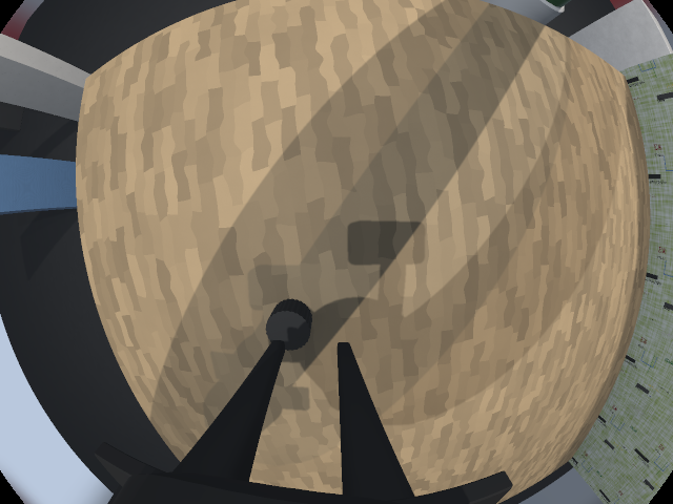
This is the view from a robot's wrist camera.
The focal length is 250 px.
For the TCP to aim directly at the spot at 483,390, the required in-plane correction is 6 inches right and 4 inches down.
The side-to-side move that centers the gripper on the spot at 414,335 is 3 inches right.
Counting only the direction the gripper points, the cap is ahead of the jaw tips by 1 inch.
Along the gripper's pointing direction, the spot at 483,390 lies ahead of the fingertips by 2 inches.
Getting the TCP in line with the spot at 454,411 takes 5 inches right and 4 inches down.
